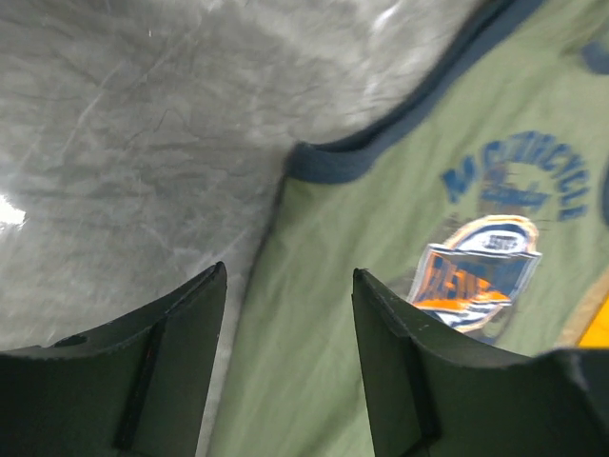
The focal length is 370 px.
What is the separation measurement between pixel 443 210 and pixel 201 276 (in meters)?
0.210

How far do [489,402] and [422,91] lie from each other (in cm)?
21.5

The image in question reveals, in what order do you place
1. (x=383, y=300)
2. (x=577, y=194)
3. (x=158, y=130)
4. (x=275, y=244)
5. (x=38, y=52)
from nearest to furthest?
(x=383, y=300) → (x=38, y=52) → (x=158, y=130) → (x=275, y=244) → (x=577, y=194)

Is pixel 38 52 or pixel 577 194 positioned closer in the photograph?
pixel 38 52

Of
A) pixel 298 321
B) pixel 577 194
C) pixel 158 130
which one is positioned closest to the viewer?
pixel 158 130

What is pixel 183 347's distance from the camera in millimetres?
98

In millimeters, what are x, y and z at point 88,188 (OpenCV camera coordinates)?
(-92, -18, 158)

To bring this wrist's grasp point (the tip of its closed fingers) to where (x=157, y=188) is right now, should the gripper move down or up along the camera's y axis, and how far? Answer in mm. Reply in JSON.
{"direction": "up", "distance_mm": 37}

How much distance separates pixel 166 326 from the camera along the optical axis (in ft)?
0.287

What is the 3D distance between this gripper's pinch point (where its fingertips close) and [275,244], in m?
0.070

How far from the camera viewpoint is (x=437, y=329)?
3.41 inches

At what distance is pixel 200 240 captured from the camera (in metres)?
0.193

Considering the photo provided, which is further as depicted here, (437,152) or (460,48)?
(437,152)

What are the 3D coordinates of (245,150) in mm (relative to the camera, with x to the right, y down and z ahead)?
(-29, -40, 187)

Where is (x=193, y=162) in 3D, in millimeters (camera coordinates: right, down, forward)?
(-52, -32, 176)

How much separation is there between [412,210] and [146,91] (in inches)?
7.31

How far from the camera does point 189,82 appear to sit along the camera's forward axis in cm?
16.2

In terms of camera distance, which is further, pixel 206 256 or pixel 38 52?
pixel 206 256

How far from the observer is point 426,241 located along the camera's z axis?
286mm

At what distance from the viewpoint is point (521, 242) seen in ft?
1.178

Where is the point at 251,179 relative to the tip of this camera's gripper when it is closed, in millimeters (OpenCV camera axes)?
(-21, -44, 45)

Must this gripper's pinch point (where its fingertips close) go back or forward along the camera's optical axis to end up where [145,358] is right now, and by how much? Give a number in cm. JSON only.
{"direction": "back", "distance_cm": 7.4}

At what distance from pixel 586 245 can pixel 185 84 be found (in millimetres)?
488

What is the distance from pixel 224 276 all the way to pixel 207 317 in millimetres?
27

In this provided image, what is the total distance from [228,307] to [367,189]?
0.366ft

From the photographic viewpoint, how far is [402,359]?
0.076 metres

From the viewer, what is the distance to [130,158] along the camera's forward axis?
162mm
